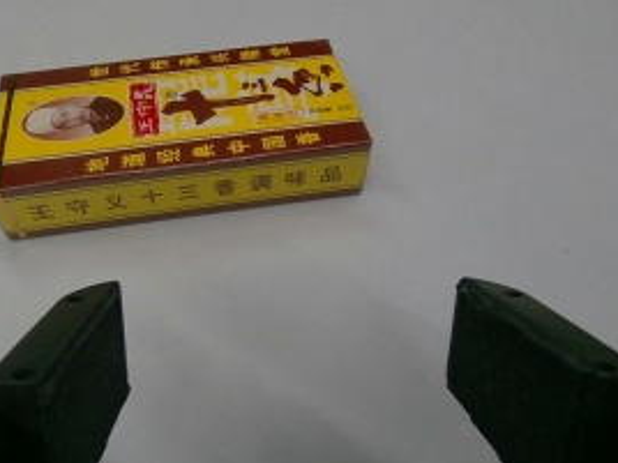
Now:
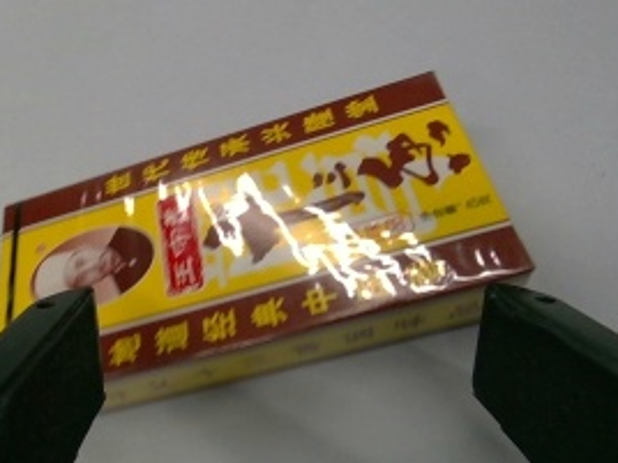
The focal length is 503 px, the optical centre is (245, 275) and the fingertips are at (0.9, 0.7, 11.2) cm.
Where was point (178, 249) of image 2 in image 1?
[142, 113]
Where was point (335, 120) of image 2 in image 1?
[261, 56]
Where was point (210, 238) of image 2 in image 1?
[167, 109]
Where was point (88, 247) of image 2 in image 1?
[72, 106]
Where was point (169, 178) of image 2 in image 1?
[139, 73]
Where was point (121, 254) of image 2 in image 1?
[97, 112]
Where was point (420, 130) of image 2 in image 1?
[315, 68]
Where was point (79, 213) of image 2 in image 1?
[65, 85]
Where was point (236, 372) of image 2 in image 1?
[173, 202]
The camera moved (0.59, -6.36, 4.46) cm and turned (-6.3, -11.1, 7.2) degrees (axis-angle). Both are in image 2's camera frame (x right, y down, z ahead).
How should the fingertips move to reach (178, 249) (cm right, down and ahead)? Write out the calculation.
In image 1: (142, 113)
Lens distortion: small
Without the rotation = (142, 113) rotated by (6.3, 11.1, -7.2) degrees = (215, 63)
Shift in y = 63 - 249 = -186 px
Pixels from centre = 63 - 275 = -212 px
Depth = (focal length × move down - pixels from centre × move ahead) / shift = (503 × (-6.36) - (-212) × 4.46) / (-186) = (-3199.08 - (-945.52)) / (-186) = -2253.56 / (-186) = 12.1 cm
Right of the camera = (x - centre x) × depth / focal length = (178 - 245) × 12.1 / 503 = -1.6 cm
Down from the camera = (y - centre y) × depth / focal length = (249 - 275) × 12.1 / 503 = -0.6 cm
From the fingertips = (right, down, depth) - fingertips = (-1.6, -0.6, 12.1) - (0.9, 0.7, 11.2) = (-2.5, -1.3, 0.9) cm
Between the fingers? maybe
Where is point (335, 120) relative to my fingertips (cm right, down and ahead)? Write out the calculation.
In image 1: (261, 56)
Lens distortion: small
Without the rotation = (261, 56) rotated by (6.3, 11.1, -7.2) degrees = (330, -26)
Shift in y = -26 - 120 = -146 px
Pixels from centre = -26 - 275 = -301 px
Depth = (focal length × move down - pixels from centre × move ahead) / shift = (503 × (-6.36) - (-301) × 4.46) / (-146) = (-3199.08 - (-1342.46)) / (-146) = -1856.62 / (-146) = 12.7 cm
Right of the camera = (x - centre x) × depth / focal length = (335 - 245) × 12.7 / 503 = 2.3 cm
Down from the camera = (y - centre y) × depth / focal length = (120 - 275) × 12.7 / 503 = -3.9 cm
From the fingertips = (right, down, depth) - fingertips = (2.3, -3.9, 12.7) - (0.9, 0.7, 11.2) = (1.4, -4.6, 1.5) cm
Between the fingers? no
